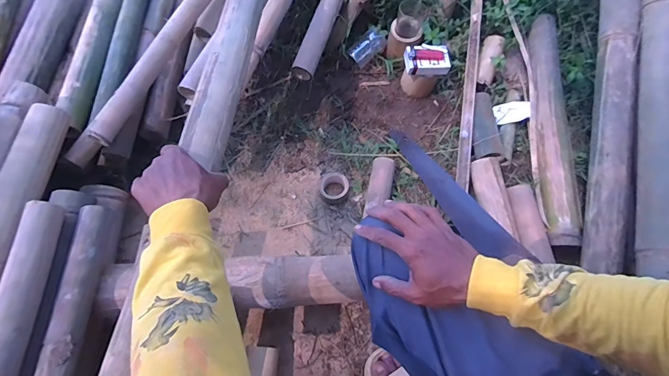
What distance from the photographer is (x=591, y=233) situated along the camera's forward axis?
2.430 ft

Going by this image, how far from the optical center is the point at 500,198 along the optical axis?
0.81m

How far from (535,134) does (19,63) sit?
111.4cm

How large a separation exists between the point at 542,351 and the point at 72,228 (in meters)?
0.70

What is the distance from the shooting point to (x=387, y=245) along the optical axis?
18.59 inches

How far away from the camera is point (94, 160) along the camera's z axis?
2.741ft

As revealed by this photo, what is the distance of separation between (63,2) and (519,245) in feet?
3.61

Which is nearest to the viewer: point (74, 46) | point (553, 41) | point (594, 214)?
point (594, 214)

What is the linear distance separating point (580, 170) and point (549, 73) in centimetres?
24.7

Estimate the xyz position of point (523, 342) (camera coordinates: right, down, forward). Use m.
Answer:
(0.214, 0.175, 0.429)

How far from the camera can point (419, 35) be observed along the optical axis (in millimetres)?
934

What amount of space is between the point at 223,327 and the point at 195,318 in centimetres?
2.6

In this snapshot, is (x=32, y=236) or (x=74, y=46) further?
(x=74, y=46)

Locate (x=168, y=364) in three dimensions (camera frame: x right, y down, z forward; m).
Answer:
(-0.117, 0.125, 0.267)

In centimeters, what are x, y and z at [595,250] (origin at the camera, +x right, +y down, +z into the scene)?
(50.2, 12.0, 72.8)

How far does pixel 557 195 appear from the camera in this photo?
2.667ft

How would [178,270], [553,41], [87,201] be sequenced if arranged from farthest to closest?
[553,41] → [87,201] → [178,270]

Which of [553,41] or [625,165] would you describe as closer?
[625,165]

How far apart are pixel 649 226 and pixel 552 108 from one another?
0.33 metres

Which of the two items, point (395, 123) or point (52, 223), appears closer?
point (52, 223)

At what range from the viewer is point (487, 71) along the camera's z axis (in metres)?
0.93

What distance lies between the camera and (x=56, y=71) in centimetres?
81.1

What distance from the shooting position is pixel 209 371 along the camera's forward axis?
27.8cm
